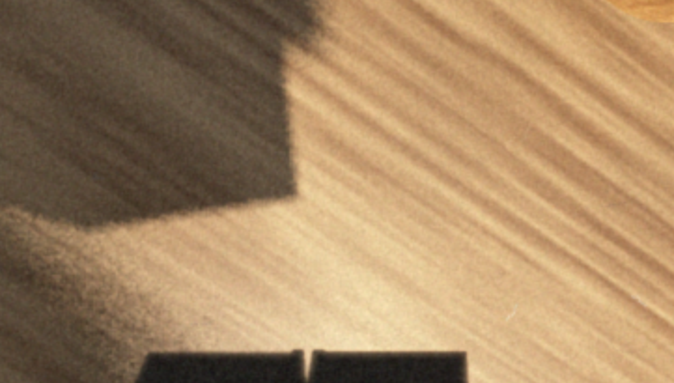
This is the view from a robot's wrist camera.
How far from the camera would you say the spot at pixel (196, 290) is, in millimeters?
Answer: Roughly 156mm.
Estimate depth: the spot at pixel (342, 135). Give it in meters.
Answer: Maybe 0.157m.
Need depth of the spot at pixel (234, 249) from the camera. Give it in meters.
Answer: It's about 0.156m away.
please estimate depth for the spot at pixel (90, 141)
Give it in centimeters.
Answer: It's 15.2cm away.
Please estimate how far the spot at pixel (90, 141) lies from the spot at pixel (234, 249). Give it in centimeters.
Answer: Close to 2.1cm.
